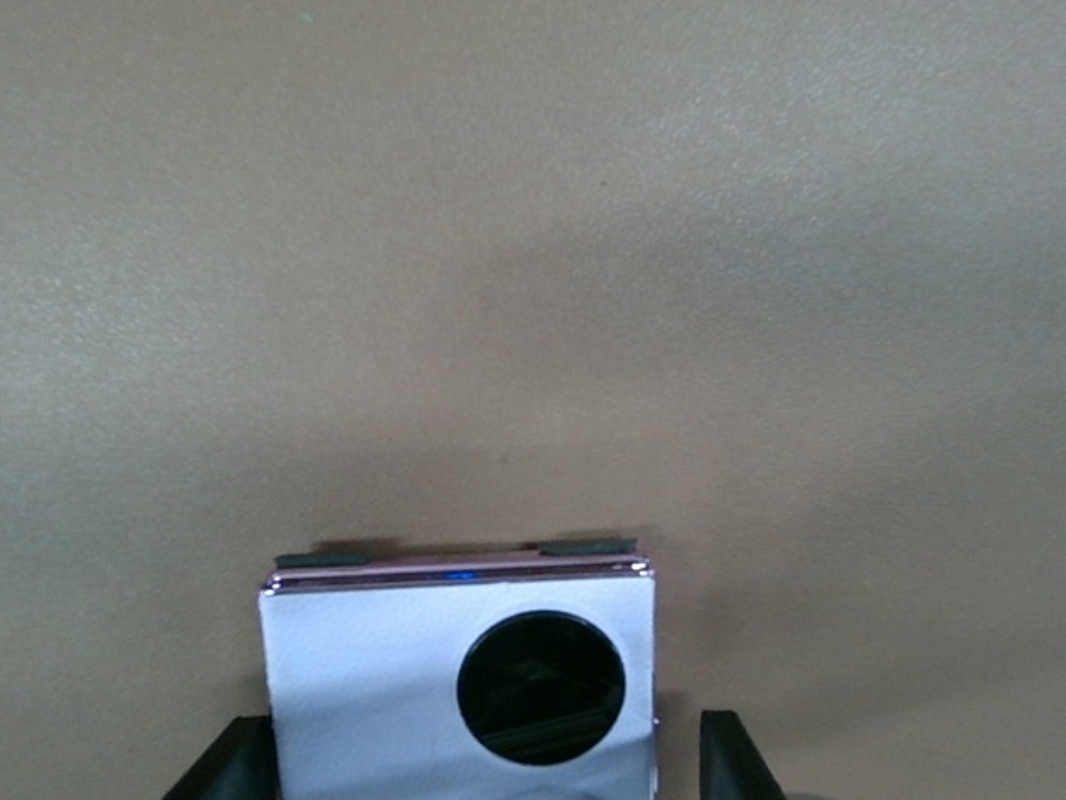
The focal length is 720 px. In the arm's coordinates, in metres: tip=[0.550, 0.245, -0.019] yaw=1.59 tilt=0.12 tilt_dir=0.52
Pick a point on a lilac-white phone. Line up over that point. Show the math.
Lilac-white phone: pixel (373, 717)
Spot straight below the gripper: (490, 727)
Offset right in the picture: about -0.022 m
Offset up in the picture: about 0.017 m
Picture right, in the arm's axes = (cos(yaw), sin(yaw)) = (cos(1.59), sin(1.59)) = (-0.019, 1.000)
Picture up, in the arm's axes = (-sin(yaw), cos(yaw)) = (-1.000, -0.019)
Move = offset right * picture right + offset up * picture up = -0.022 * (-0.019, 1.000) + 0.017 * (-1.000, -0.019) = (-0.017, -0.022) m
Goal = tip + move = (0.550, 0.245) + (-0.017, -0.022) = (0.533, 0.223) m
Length of the move = sqrt((-0.017)^2 + (-0.022)^2) = 0.028 m
Lined up to begin with (within 0.02 m)? 0.028 >= 0.02, so no
